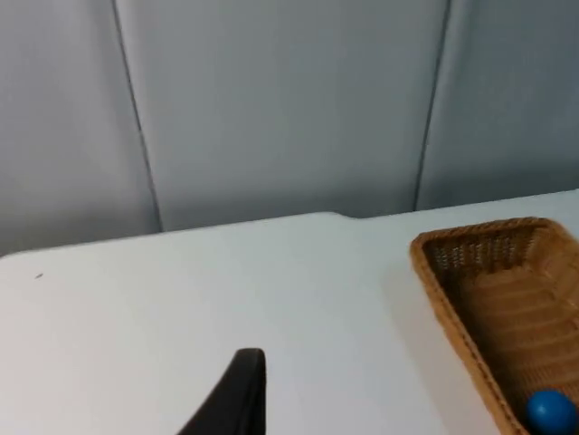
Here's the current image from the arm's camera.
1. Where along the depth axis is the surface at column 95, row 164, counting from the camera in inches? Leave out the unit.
29.7
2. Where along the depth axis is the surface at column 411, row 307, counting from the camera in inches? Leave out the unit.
26.3
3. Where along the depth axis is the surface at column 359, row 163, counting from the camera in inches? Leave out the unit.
31.9
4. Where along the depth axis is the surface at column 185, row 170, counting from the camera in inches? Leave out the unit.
30.8
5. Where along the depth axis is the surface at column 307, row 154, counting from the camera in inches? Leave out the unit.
31.2
